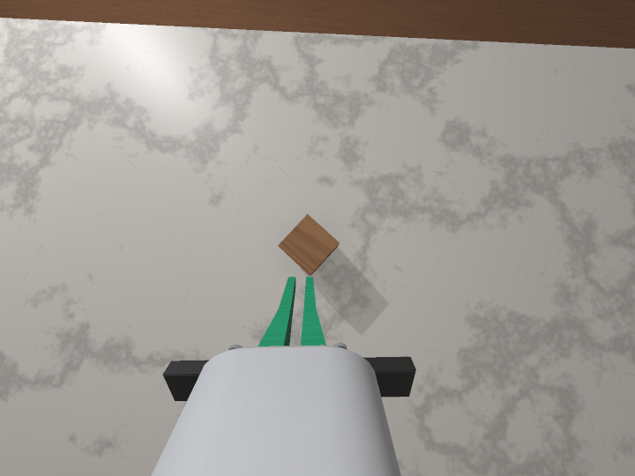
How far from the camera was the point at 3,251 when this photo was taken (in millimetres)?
302

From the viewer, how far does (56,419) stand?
0.272m

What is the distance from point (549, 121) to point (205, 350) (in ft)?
1.734

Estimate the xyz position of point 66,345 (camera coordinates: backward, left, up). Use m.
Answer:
(-0.283, 0.315, -0.135)

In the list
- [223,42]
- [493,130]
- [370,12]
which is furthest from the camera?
[370,12]

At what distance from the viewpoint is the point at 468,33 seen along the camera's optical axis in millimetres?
1040

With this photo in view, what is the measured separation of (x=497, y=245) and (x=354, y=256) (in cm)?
17.6

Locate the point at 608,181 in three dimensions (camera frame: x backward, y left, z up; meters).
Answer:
(-0.282, -0.366, 0.071)

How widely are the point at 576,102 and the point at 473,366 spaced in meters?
0.367

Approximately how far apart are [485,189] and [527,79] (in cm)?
16.8

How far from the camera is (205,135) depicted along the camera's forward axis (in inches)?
12.29

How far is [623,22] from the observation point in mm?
1017

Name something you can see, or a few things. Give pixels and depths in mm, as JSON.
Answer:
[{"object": "block", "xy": [309, 244], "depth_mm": 240}]

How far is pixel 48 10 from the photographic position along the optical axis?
3.773ft

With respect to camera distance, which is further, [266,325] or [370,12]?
[370,12]

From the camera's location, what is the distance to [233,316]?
0.916 ft

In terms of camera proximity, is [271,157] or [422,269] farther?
[271,157]

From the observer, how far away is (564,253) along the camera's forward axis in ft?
0.897
